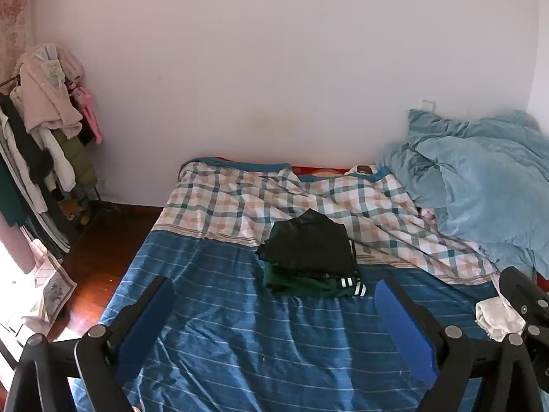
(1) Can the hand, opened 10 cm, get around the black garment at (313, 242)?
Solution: no
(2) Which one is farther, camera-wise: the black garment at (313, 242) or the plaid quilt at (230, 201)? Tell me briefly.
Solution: My answer is the plaid quilt.
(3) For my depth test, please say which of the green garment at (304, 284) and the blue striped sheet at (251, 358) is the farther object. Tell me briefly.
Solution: The more distant is the green garment.
